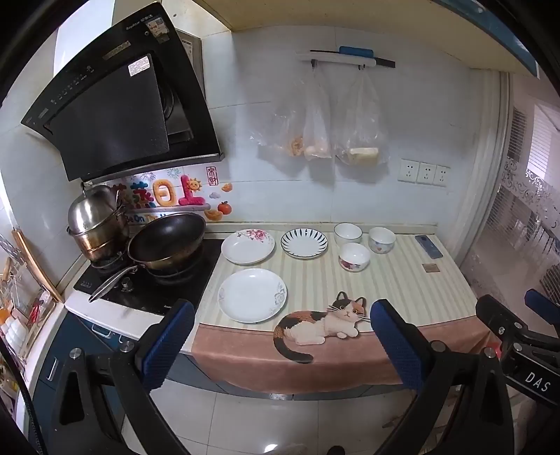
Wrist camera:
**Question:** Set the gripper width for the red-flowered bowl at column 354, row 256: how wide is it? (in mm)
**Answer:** roughly 107mm

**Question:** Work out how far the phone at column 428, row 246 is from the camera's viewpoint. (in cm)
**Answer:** roughly 73.9cm

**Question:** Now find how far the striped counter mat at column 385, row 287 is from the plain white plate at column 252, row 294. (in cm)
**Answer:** roughly 41.1cm

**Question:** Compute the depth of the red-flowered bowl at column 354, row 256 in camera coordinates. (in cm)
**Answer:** roughly 69.5cm

